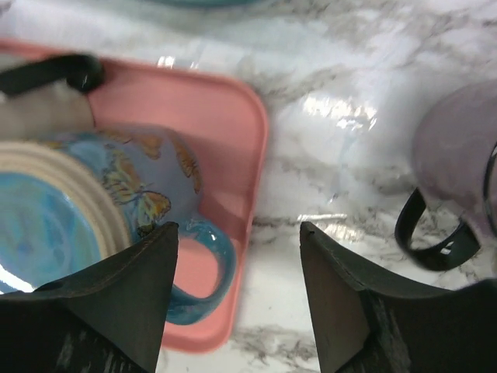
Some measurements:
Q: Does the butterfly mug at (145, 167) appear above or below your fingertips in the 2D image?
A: Above
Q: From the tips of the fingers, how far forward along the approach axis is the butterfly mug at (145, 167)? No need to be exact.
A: About 2 centimeters
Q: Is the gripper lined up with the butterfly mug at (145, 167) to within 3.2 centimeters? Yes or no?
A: No
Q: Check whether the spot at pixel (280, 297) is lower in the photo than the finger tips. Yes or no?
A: Yes
